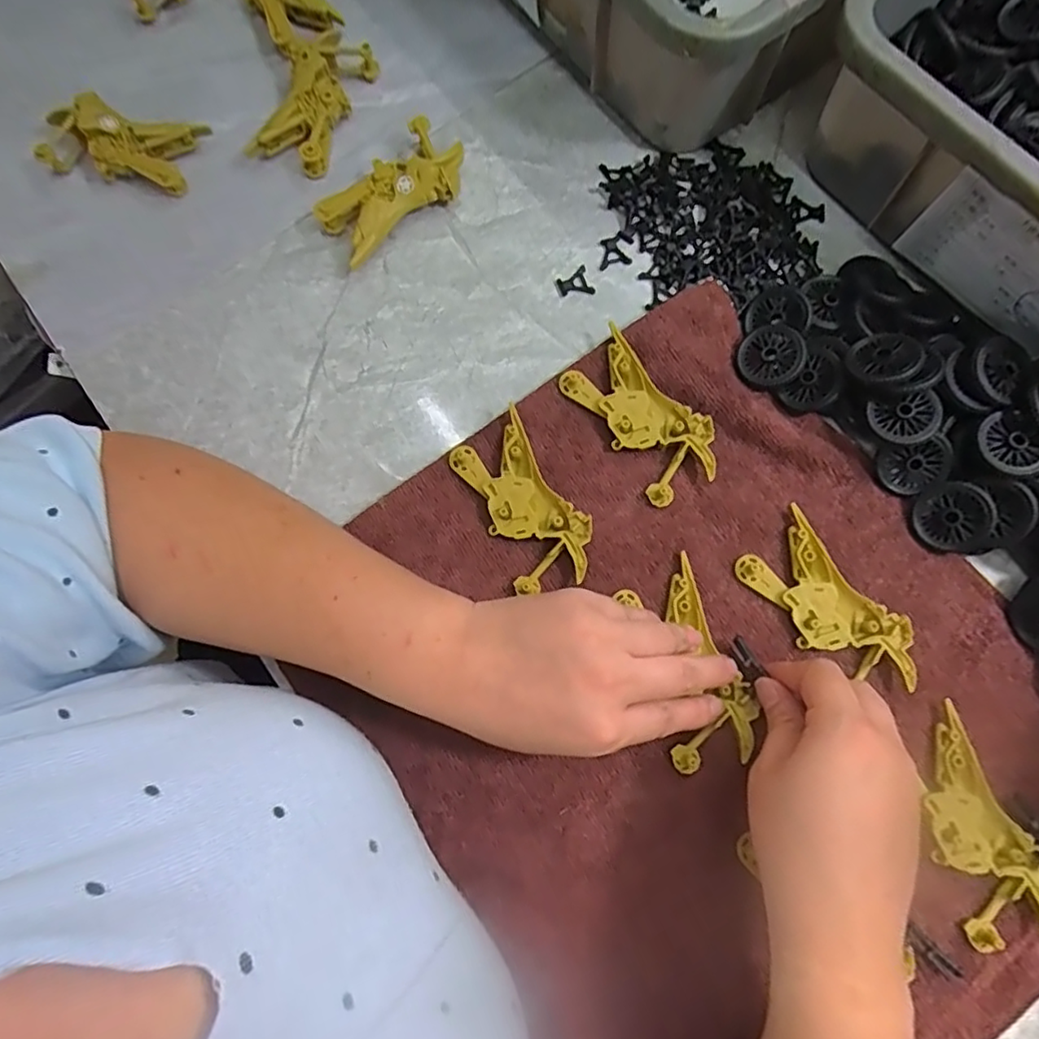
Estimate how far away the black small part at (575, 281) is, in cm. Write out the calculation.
Edges: (558, 293), (587, 280)
Actual span ~ 2.0 cm
Span in the image = sqrt((587 - 558)**2 + (293 - 280)**2) = 32 px
Focal length ~ 620 px
Depth = focal length * actual span / span in the image = 620 * 2.0 / 32 = 38.8 cm
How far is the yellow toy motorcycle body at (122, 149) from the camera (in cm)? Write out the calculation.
Edges: (36, 145), (187, 189)
Actual span ~ 10.4 cm
Span in the image = sqrt((187 - 36)**2 + (189 - 145)**2) = 157 px
Depth = focal length * actual span / span in the image = 620 * 10.4 / 157 = 41.1 cm
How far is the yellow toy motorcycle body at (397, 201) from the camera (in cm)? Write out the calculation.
Edges: (351, 240), (461, 143)
Actual span ~ 9.3 cm
Span in the image = sqrt((461 - 351)**2 + (240 - 143)**2) = 147 px
Depth = focal length * actual span / span in the image = 620 * 9.3 / 147 = 39.2 cm
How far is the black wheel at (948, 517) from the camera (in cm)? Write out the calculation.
Edges: (909, 517), (997, 517)
Actual span ~ 4.8 cm
Span in the image = 997 - 909 = 88 px
Depth = focal length * actual span / span in the image = 620 * 4.8 / 88 = 33.8 cm
